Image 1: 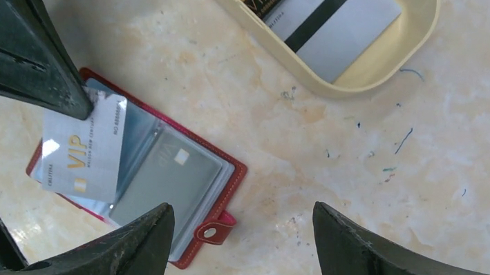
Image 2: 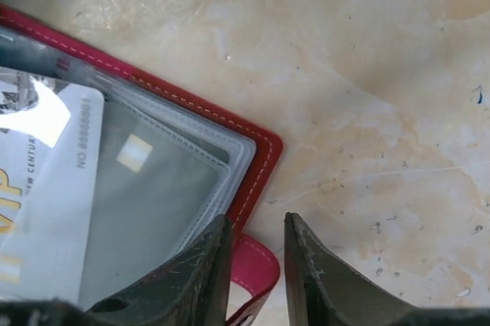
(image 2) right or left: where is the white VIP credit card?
left
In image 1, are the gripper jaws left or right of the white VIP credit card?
right
